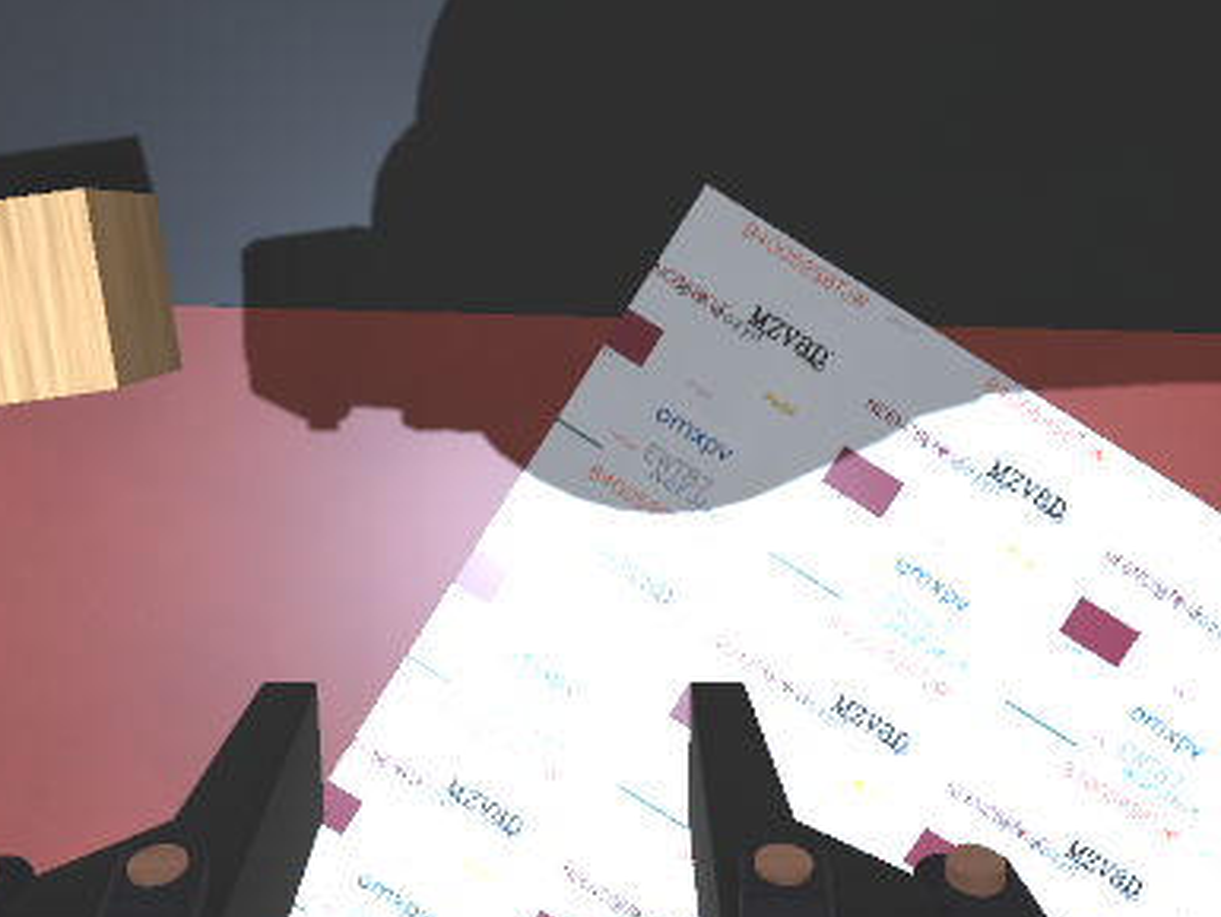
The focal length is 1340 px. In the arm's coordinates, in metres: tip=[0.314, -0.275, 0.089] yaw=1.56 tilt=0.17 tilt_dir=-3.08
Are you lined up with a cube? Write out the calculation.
Cube: pixel (33, 296)
Going straight down, the gripper lands at: (554, 525)
Error right in the picture ≈ -0.081 m
Error up in the picture ≈ 0.044 m
Picture right, in the arm's axes = (cos(yaw), sin(yaw)) = (cos(1.56), sin(1.56)) = (0.011, 1.000)
Picture up, in the arm's axes = (-sin(yaw), cos(yaw)) = (-1.000, 0.011)
Move = error right · picture right + error up · picture up = -0.081 · (0.011, 1.000) + 0.044 · (-1.000, 0.011) = (-0.045, -0.081) m
Target = tip + move = (0.314, -0.275) + (-0.045, -0.081) = (0.269, -0.356) m
Distance to move = √((-0.045)² + (-0.081)²) = 0.093 m
Lined up (within 0.02 m)? 0.093 ≥ 0.02, so no
